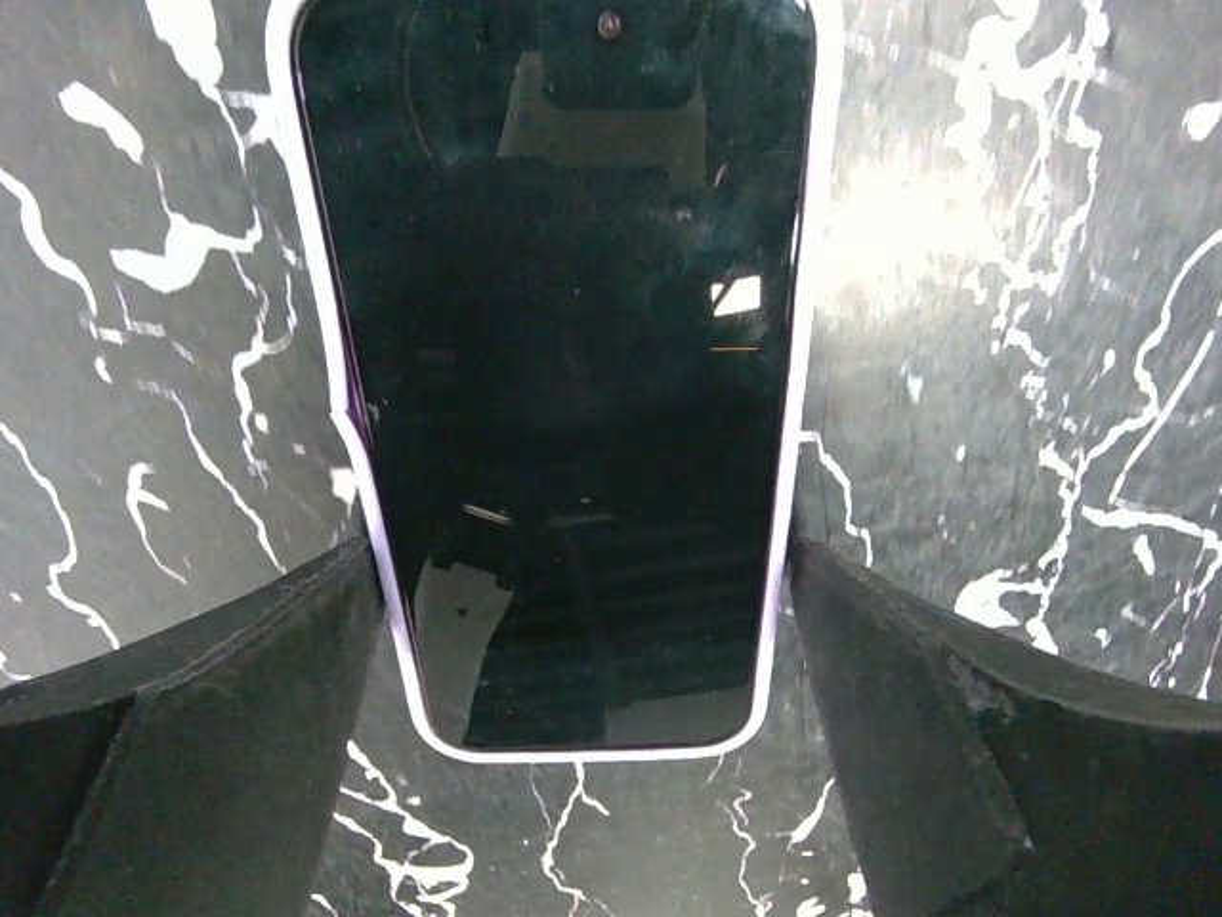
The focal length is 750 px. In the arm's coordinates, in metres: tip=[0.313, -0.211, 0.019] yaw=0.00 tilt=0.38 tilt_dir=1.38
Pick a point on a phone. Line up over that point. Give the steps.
Phone: pixel (573, 365)
Spot straight below the gripper: (587, 555)
Offset right in the picture ~ -0.003 m
Offset up in the picture ~ 0.043 m
Picture right, in the arm's axes = (cos(yaw), sin(yaw)) = (cos(0.00), sin(0.00)) = (1.000, 0.000)
Picture up, in the arm's axes = (-sin(yaw), cos(yaw)) = (0.000, 1.000)
Move = offset right * picture right + offset up * picture up = -0.003 * (1.000, 0.000) + 0.043 * (0.000, 1.000) = (-0.003, 0.043) m
Target = tip + move = (0.313, -0.211) + (-0.003, 0.043) = (0.310, -0.168) m
Length of the move = sqrt((-0.003)**2 + 0.043**2) = 0.043 m
Lined up to begin with (within 0.02 m)? 0.043 >= 0.02, so no
